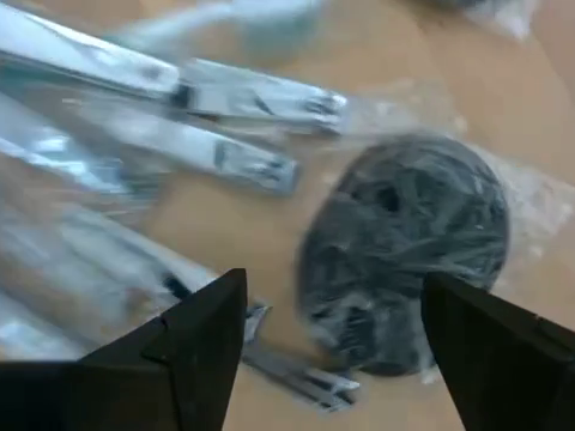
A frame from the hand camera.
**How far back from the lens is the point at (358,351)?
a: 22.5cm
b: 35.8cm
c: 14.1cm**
c

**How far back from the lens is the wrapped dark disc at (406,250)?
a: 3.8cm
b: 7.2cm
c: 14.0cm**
c

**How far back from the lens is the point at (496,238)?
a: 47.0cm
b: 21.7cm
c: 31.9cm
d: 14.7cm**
d

